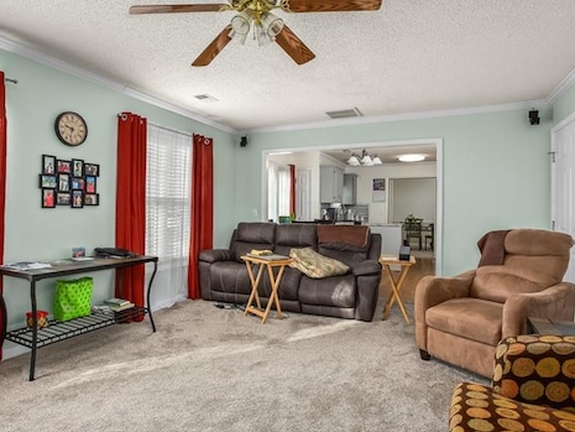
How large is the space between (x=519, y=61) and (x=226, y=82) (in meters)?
2.57

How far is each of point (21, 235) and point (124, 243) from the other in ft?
3.40

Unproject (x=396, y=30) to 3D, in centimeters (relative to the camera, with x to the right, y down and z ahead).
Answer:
(75, -130, 288)

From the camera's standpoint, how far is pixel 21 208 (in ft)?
9.82

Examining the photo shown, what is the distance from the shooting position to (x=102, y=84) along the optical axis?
3748 mm

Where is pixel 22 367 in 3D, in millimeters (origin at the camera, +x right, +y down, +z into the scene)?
(-1890, 1076, 2731)

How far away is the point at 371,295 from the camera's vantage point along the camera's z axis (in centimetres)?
418

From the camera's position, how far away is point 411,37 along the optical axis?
3010 mm

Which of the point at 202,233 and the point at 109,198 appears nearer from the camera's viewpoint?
the point at 109,198

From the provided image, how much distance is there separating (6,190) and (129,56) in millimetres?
1439

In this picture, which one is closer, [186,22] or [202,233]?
[186,22]

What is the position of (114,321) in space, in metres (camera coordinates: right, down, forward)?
(-1.44, 0.87, 3.24)

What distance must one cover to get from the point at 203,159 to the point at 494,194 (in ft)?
11.8

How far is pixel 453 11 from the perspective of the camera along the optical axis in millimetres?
2649

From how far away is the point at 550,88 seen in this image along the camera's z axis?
14.2 ft

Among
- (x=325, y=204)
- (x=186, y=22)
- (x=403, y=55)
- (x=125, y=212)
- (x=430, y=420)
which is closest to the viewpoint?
(x=430, y=420)

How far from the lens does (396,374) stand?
112 inches

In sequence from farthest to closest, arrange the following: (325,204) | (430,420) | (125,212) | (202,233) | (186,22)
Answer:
(325,204), (202,233), (125,212), (186,22), (430,420)

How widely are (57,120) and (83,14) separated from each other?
3.59ft

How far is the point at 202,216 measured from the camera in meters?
5.23

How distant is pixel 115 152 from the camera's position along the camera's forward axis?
392cm

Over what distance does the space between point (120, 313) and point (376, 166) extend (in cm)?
851

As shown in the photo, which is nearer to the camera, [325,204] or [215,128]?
[215,128]
